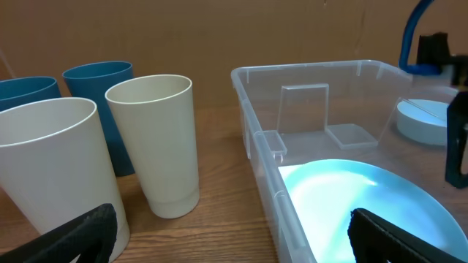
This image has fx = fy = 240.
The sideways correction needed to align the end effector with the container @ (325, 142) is 172 millimeters right.
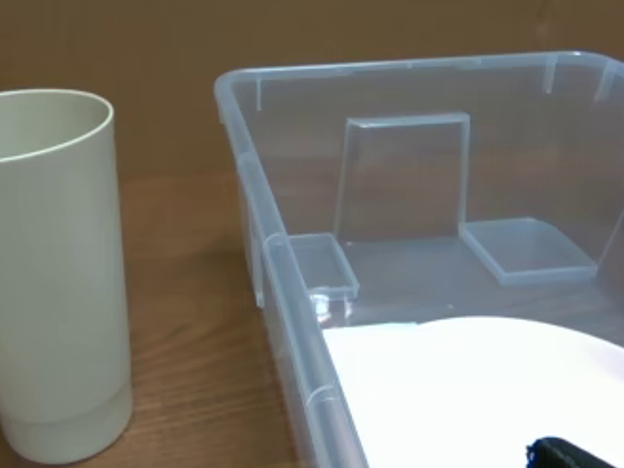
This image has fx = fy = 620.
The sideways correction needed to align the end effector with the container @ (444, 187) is 166 millimeters right.
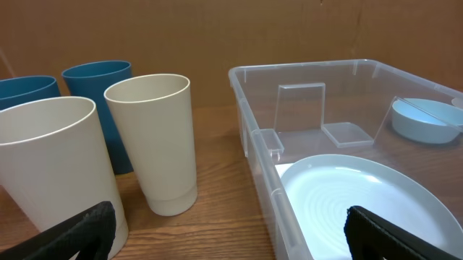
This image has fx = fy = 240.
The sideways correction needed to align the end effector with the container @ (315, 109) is 166 millimeters right.
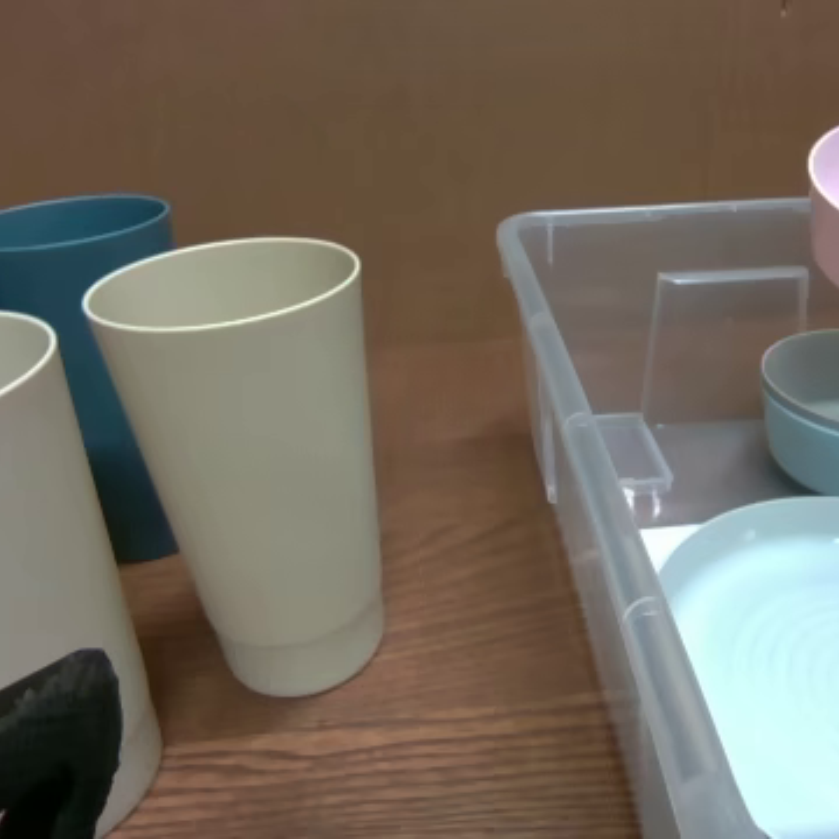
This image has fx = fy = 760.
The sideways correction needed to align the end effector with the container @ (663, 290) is 97 millimeters right.
